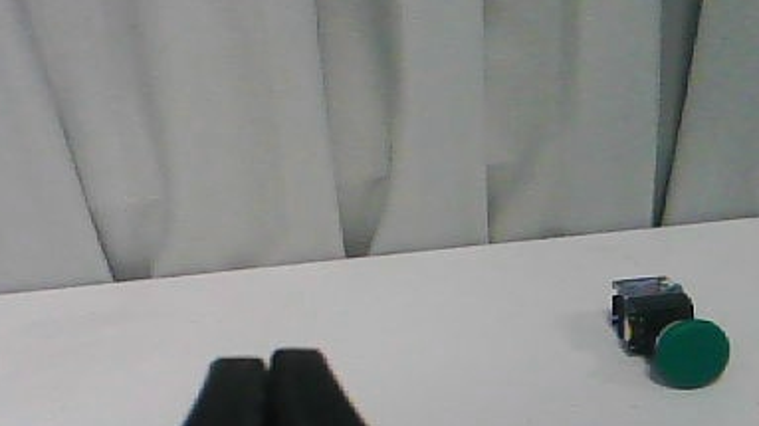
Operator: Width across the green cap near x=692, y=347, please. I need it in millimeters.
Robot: 36 mm
